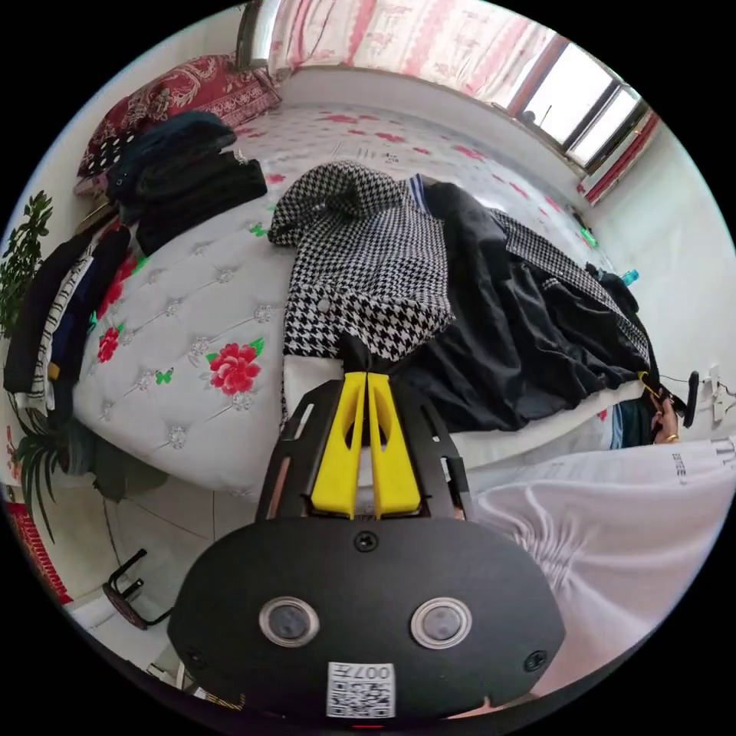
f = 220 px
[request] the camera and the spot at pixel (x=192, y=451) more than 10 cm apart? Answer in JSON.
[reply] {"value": true}
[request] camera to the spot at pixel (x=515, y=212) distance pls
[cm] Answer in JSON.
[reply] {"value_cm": 62.4}
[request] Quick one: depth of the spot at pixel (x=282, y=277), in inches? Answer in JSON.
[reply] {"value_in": 13.2}
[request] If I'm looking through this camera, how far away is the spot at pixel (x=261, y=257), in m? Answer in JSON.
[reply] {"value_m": 0.338}
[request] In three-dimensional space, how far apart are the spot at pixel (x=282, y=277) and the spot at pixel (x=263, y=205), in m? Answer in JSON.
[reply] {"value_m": 0.255}
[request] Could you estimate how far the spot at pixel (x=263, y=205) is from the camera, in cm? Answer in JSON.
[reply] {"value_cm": 37.5}
